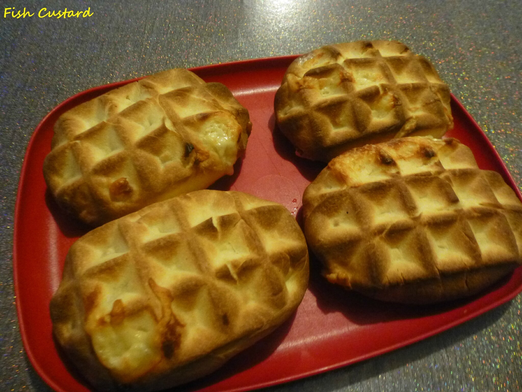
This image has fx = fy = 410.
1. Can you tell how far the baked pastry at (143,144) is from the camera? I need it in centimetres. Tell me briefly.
The baked pastry at (143,144) has a depth from the camera of 21.8 centimetres.
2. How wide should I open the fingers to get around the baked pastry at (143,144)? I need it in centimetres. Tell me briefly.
The baked pastry at (143,144) is roughly 6.5 centimetres across.
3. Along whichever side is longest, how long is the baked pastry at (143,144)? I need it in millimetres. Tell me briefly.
At full length, the baked pastry at (143,144) measures close to 115 millimetres.
